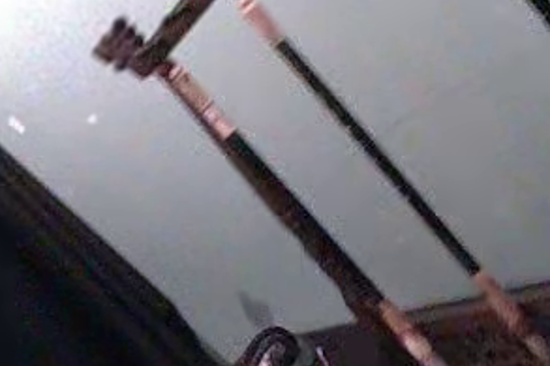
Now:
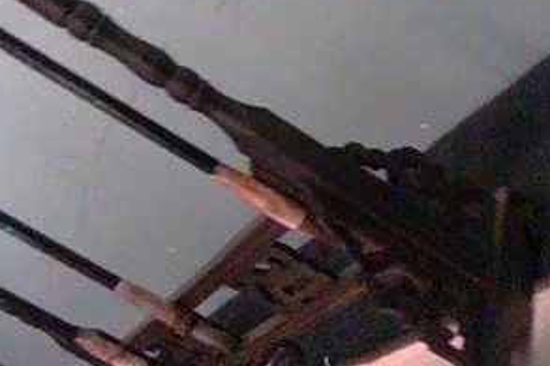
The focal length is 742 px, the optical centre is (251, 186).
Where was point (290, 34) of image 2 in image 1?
out of view
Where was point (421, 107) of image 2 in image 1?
out of view
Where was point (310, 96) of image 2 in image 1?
out of view
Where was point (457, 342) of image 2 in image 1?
out of view
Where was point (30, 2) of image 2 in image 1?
out of view
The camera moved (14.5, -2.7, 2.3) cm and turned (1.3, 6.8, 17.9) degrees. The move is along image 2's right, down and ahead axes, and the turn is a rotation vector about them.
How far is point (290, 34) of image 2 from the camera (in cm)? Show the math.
In image 1: out of view, so can't triangulate
Estimated depth: about 44.3 cm
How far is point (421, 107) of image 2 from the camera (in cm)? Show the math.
In image 1: out of view, so can't triangulate
Estimated depth: about 45.5 cm
